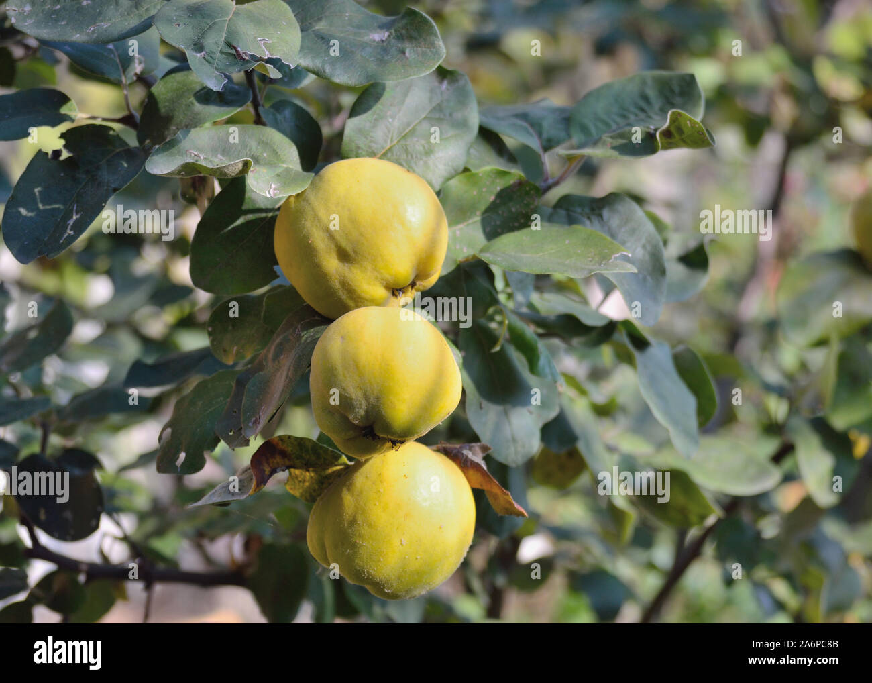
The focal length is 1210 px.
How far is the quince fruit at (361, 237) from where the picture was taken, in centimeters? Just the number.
52.1
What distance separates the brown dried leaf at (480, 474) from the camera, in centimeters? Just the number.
55.5
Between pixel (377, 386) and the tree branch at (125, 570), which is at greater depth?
tree branch at (125, 570)
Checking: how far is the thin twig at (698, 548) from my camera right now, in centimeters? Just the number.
93.7
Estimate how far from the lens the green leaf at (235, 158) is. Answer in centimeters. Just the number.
54.4
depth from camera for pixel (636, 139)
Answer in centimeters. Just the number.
59.6
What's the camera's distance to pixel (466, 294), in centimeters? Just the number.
60.3
